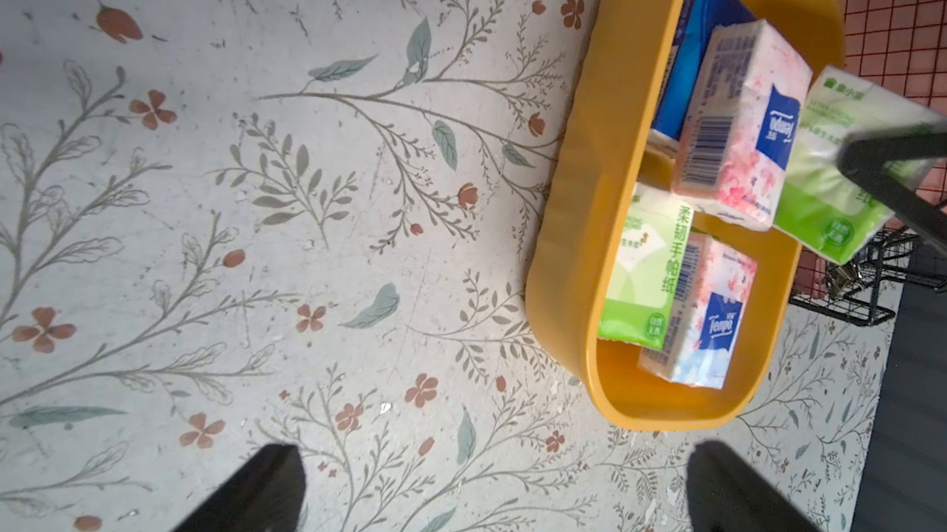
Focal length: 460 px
Query: Along the gripper's pointing direction, how far is the fingertip plane from the lime green packet seen at (823, 182)?
Result: approx. 134 mm
Query: how much do we shift the wrist sideways to center the fingers on the lime green packet seen at (823, 182)
Result: right 158 mm
